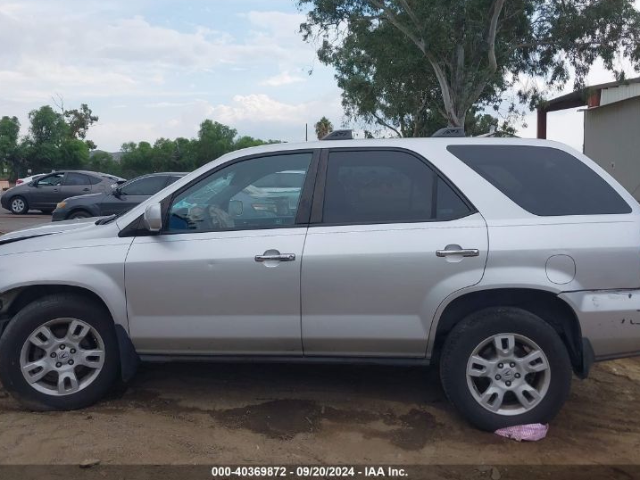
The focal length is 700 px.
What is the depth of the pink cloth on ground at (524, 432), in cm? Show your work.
Endpoints: (494, 432), (548, 429)
True span ≈ 33.4 cm
Span in the image = √((548 − 494)² + (432 − 429)²) = 54 px
Distance from the camera = focal length × true span / span in the image = 700 × 33.4 / 54 = 433.0 cm
